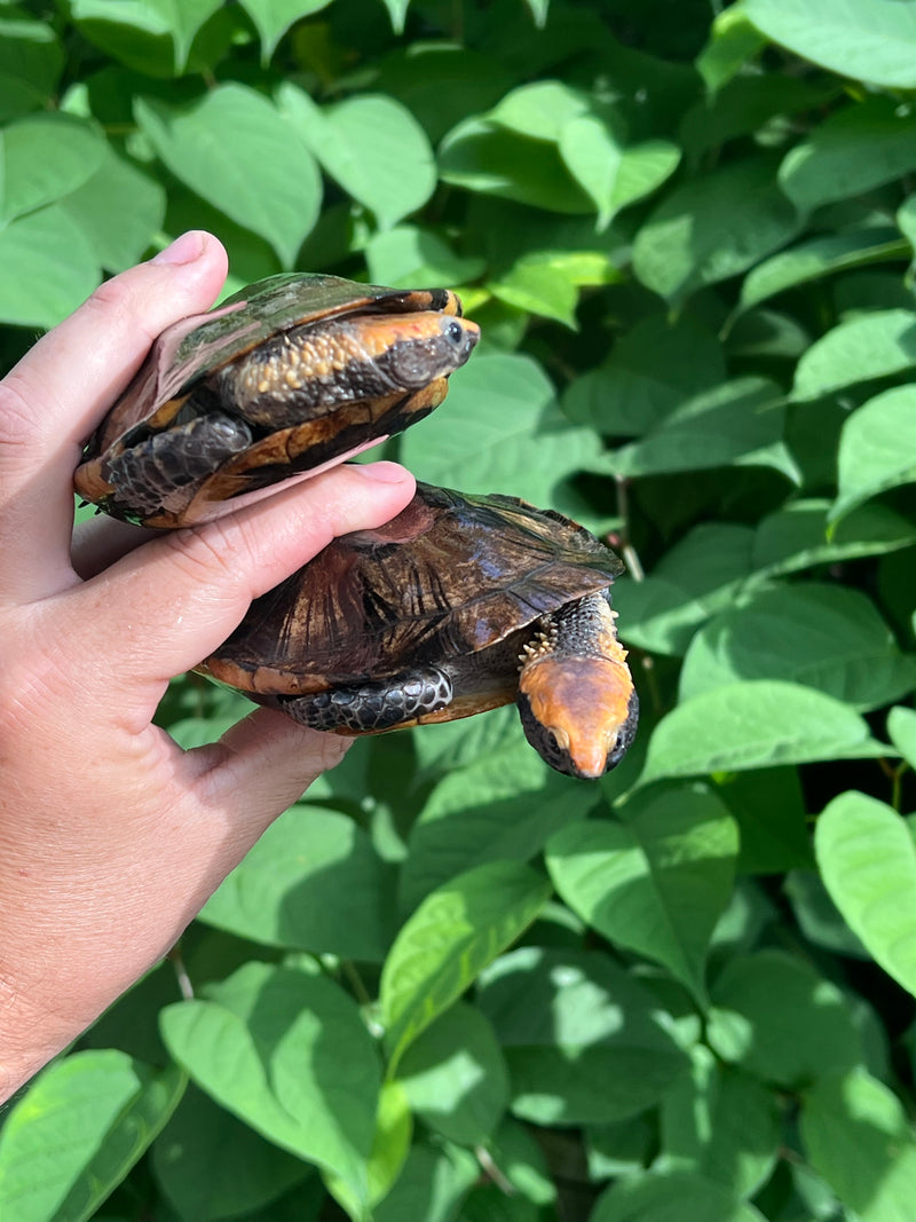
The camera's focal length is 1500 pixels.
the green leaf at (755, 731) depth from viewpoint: 627 mm
